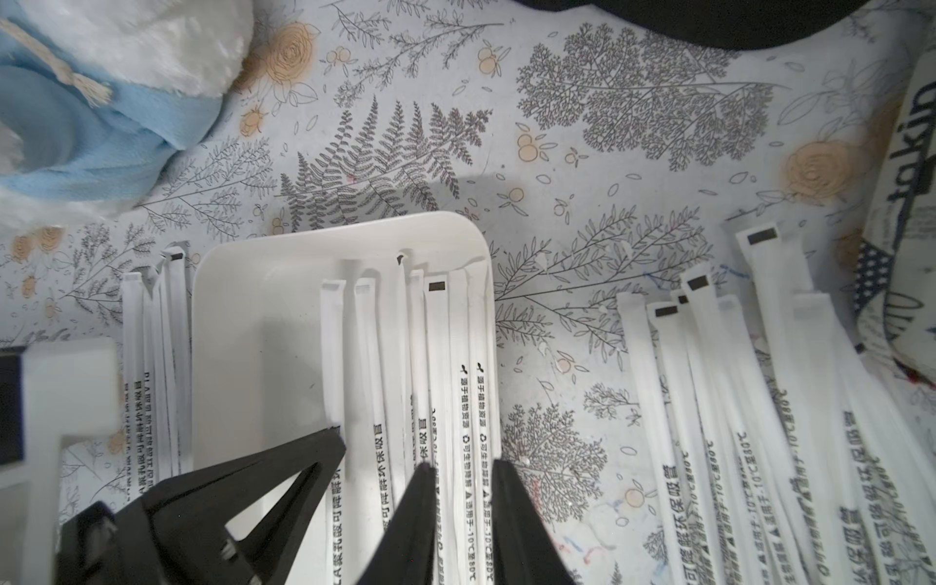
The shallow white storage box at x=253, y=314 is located 20.5 centimetres from the end effector's fingertips.
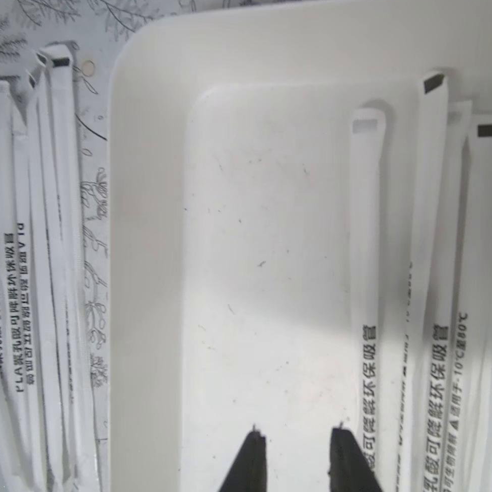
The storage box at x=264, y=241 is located 8.8 centimetres from the end effector's fingertips.
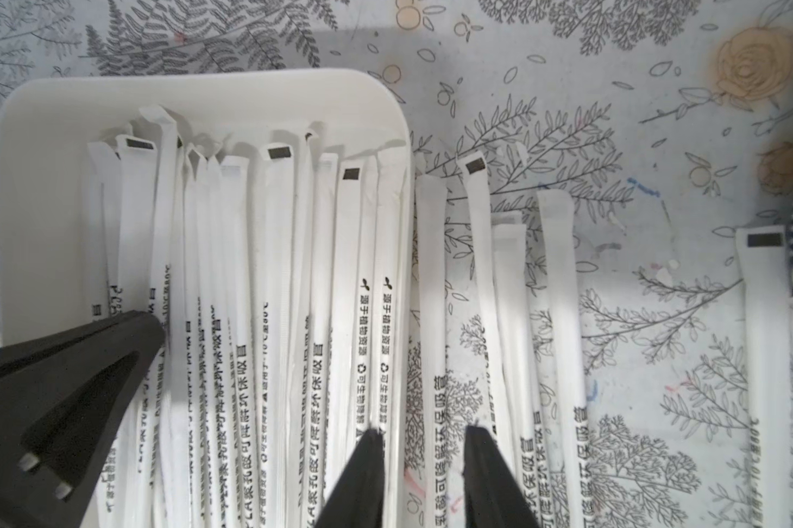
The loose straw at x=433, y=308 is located 7.6 centimetres from the end effector's fingertips.
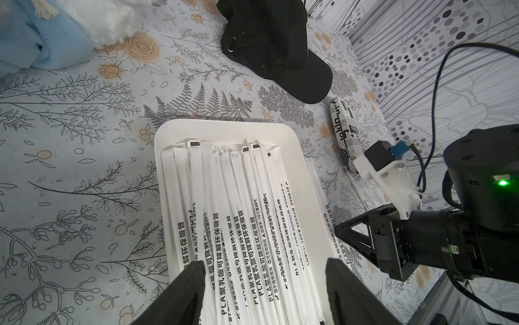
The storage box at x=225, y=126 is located 16.4 centimetres from the end effector's fingertips.
